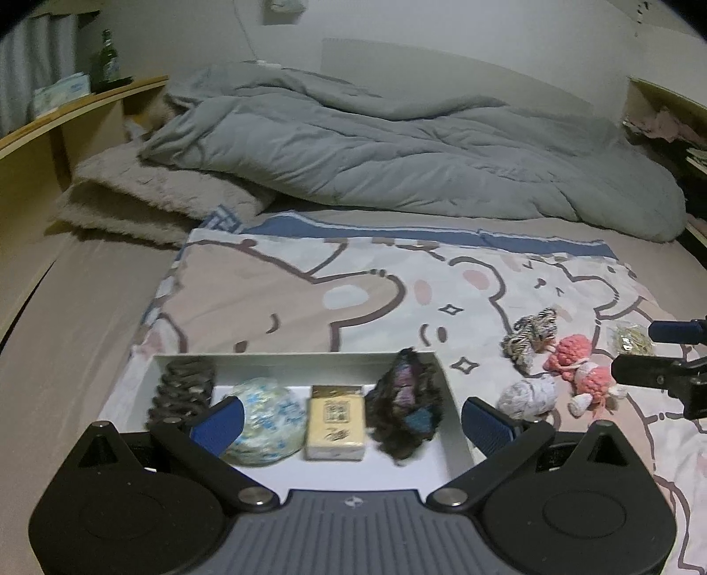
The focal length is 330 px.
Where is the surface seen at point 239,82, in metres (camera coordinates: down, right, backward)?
(-0.634, -0.301, -0.664)

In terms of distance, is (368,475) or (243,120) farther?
(243,120)

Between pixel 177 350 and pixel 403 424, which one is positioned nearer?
pixel 403 424

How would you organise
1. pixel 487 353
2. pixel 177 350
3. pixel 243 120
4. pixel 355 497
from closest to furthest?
pixel 355 497
pixel 177 350
pixel 487 353
pixel 243 120

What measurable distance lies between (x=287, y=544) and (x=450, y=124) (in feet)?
3.55

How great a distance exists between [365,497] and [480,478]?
0.03 m

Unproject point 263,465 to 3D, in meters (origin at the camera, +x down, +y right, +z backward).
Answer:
(0.135, -0.086, -0.288)

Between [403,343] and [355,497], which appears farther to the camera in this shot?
[403,343]

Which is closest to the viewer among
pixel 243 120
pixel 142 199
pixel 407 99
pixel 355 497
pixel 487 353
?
pixel 355 497

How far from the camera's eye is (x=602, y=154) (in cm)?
86.1

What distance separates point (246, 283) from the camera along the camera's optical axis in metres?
0.47

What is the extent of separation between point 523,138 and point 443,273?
746 mm

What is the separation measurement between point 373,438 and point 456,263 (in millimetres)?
345

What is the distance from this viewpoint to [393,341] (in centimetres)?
41.9

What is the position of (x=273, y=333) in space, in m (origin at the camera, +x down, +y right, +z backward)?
(0.013, -0.104, -0.421)

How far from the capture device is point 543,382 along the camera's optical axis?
13.04 inches

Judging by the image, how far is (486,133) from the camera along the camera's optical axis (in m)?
0.84

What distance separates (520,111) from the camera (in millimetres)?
868

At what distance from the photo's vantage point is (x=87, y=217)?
505 millimetres

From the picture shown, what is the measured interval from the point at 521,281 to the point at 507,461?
535 mm

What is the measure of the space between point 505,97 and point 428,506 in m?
1.38

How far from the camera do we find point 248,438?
0.27 metres

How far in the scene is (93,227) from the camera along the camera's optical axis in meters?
0.52
